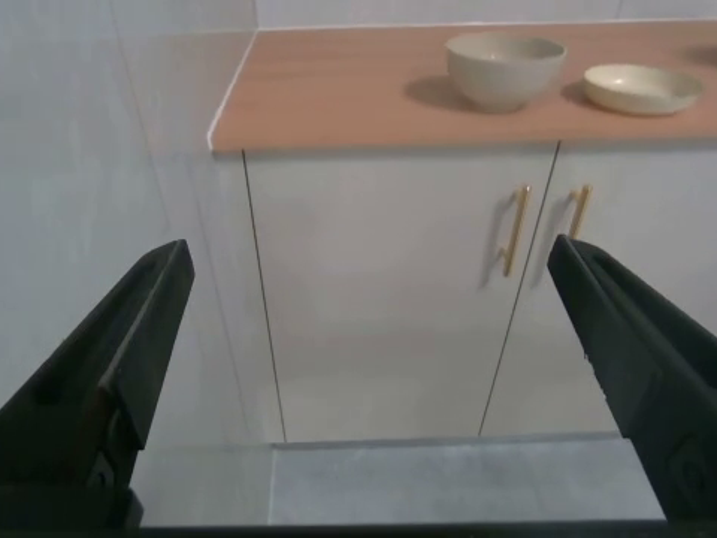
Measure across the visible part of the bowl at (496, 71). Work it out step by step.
Physical size ≈ 12.5 cm
Edge pixels: (447, 66), (556, 78)
Size in pixels = √((556 - 447)² + (78 - 66)²) = 110 px
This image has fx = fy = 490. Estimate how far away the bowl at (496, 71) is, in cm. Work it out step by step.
Depth = focal length · physical size / size in pixels = 490 · 12.5 / 110 = 55.7 cm
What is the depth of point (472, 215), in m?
0.653
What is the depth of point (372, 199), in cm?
62.2
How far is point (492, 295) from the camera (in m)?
0.750
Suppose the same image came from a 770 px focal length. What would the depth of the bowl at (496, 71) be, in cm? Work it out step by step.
Depth = focal length · physical size / size in pixels = 770 · 12.5 / 110 = 87.5 cm
